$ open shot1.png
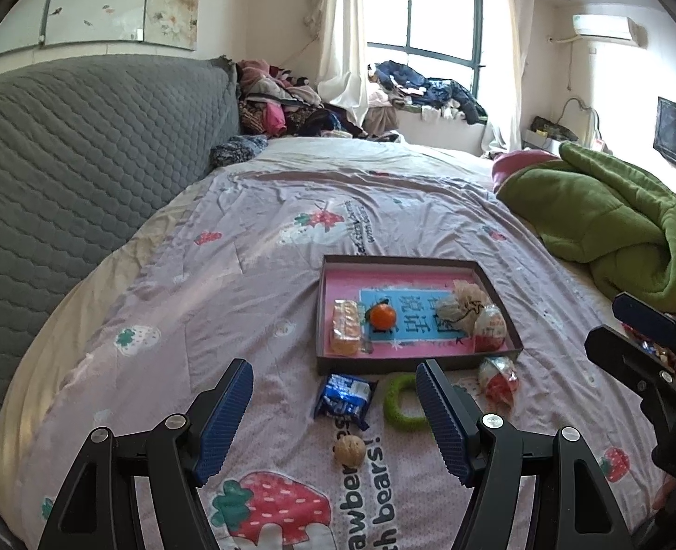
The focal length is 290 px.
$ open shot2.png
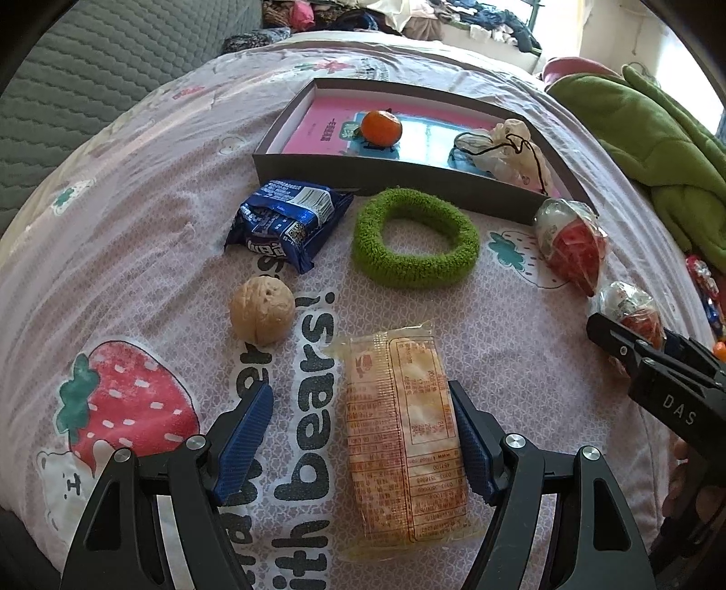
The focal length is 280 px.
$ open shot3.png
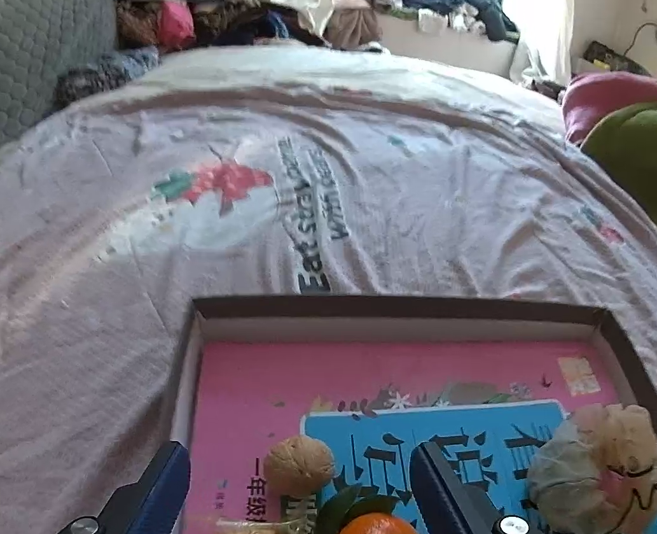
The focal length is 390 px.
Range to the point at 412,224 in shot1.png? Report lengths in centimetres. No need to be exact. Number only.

68

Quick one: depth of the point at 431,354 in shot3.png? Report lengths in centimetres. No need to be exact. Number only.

24

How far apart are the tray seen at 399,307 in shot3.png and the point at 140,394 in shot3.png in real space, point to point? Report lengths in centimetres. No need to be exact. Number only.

16

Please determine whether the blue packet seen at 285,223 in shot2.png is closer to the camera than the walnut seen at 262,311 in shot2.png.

No

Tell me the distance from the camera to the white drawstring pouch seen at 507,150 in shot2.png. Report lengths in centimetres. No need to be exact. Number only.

20

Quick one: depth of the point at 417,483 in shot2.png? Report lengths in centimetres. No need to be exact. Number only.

8

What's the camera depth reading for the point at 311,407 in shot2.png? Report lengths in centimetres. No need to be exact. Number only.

12

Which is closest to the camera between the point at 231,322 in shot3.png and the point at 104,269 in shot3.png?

point at 231,322 in shot3.png

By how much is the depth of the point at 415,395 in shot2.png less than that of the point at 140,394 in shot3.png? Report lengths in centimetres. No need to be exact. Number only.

10

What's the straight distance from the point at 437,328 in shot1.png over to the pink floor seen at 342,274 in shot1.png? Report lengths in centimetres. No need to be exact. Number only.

19

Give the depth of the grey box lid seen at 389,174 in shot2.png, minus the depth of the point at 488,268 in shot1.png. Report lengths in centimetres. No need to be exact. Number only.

-38

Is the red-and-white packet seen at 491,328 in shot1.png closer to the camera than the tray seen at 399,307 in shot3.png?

No

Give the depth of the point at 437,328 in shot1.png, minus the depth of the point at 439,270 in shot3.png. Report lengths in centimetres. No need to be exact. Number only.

11

